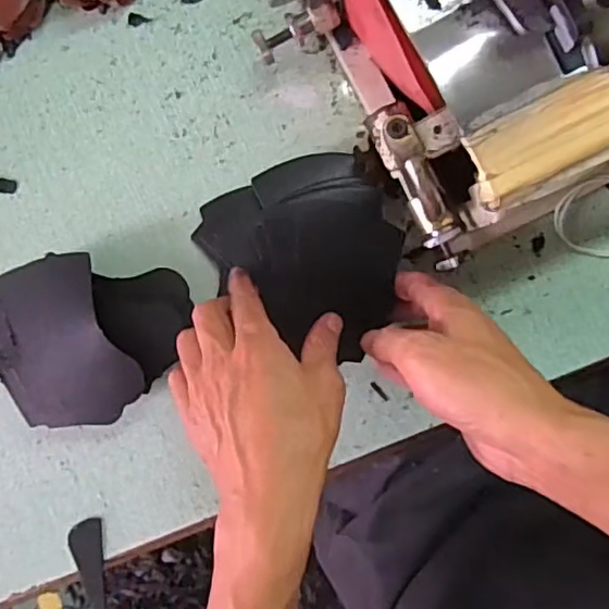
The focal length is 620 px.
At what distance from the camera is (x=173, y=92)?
44.7 cm

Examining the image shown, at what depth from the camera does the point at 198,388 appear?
36.9cm

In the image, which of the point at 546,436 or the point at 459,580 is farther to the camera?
the point at 459,580

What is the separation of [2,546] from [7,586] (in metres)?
0.030

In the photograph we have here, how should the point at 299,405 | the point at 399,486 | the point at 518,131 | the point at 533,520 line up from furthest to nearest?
the point at 399,486
the point at 533,520
the point at 299,405
the point at 518,131

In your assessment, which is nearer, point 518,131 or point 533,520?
point 518,131

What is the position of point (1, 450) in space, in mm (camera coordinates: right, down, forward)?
(-234, 110, 480)

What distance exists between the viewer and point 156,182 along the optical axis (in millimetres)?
453

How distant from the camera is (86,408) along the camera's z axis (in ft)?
1.422

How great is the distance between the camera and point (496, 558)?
0.396 m

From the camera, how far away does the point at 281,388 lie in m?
0.345

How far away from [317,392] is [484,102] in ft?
0.572

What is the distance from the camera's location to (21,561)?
484mm

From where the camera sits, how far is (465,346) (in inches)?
12.67

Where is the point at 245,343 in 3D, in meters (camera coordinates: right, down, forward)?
(-0.035, 0.020, 0.358)

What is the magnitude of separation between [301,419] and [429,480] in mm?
165

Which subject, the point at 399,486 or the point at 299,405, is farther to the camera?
the point at 399,486

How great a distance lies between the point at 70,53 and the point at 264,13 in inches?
6.01

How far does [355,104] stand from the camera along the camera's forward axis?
43.7cm

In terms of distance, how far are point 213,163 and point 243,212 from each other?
0.051 m

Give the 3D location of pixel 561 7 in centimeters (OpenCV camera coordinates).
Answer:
(11.4, -13.3, 26.9)

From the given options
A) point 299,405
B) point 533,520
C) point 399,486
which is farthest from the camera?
point 399,486

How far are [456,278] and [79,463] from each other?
0.311m
